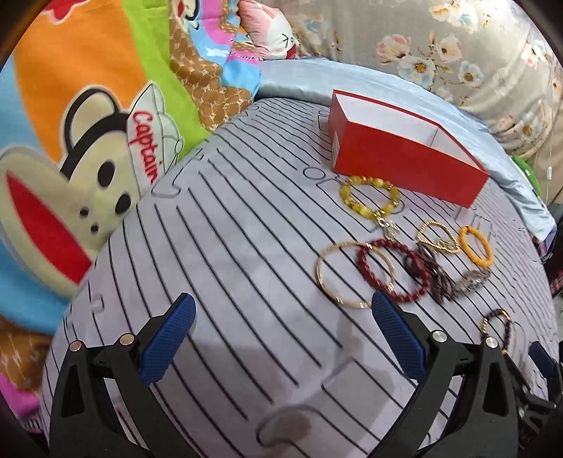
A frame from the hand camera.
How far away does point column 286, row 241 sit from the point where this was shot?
about 171 mm
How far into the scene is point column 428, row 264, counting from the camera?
about 157 mm
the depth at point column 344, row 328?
about 128 mm
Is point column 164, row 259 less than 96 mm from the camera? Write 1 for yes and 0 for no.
0
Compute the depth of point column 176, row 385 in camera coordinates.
about 92 mm
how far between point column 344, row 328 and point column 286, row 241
about 80 mm
